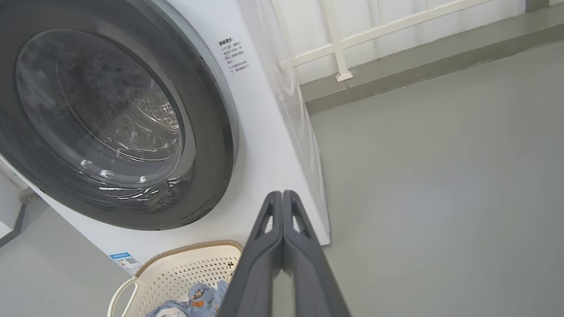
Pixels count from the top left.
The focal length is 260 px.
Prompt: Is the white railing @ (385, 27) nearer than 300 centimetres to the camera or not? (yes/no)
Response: Yes

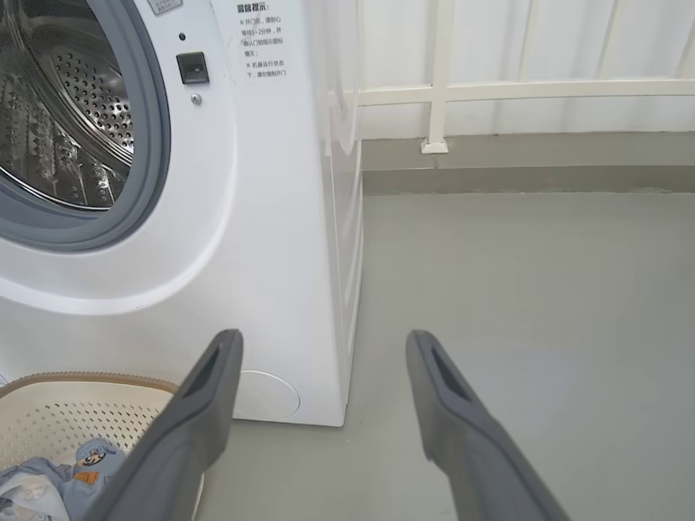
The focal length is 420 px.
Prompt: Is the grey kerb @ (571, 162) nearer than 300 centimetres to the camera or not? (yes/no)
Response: Yes

